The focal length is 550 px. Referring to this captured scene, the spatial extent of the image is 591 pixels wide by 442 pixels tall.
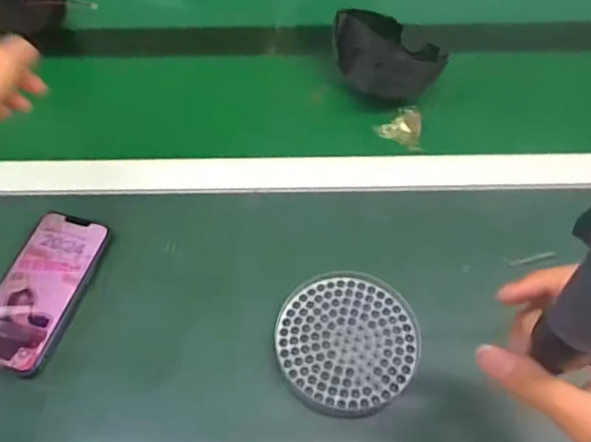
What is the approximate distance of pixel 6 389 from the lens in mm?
437

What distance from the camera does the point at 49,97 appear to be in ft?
1.91

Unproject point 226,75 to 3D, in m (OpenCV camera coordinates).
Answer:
(-0.081, -0.172, 0.640)

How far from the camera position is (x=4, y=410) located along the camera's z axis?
43.4 centimetres

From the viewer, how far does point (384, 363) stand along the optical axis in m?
0.43

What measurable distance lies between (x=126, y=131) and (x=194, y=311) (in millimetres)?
247

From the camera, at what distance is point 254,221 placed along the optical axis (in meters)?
0.51

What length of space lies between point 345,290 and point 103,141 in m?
0.34

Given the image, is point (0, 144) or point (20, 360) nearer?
point (20, 360)

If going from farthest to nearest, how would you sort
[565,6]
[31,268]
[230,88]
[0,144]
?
[565,6]
[230,88]
[0,144]
[31,268]

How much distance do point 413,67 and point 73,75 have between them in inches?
14.50

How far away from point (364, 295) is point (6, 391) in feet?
0.99

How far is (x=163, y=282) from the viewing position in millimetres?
500

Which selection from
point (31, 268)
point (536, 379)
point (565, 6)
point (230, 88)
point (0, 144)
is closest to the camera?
point (536, 379)

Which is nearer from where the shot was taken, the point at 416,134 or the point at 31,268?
the point at 31,268

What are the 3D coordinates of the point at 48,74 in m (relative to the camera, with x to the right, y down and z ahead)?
(-0.264, -0.156, 0.577)

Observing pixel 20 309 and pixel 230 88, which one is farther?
pixel 230 88

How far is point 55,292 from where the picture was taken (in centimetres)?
46.7

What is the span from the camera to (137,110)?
0.63 m

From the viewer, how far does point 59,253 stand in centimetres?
48.4

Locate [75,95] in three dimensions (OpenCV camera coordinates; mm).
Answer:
(-242, -139, 596)

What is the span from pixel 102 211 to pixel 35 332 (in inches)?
4.71

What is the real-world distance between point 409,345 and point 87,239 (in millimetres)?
298
